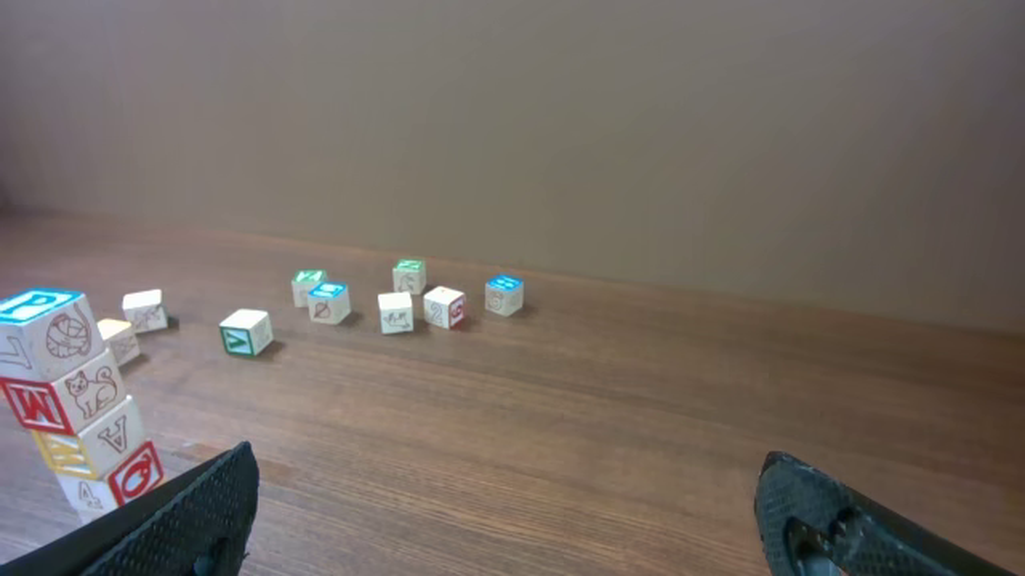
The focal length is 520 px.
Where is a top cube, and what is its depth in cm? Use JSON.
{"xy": [52, 341], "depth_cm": 22.4}
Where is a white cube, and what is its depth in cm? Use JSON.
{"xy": [393, 303], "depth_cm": 49.6}
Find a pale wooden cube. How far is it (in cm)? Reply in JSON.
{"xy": [140, 303], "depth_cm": 48.3}
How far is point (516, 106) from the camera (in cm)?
57.5
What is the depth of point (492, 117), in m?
0.588
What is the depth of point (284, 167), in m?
0.690
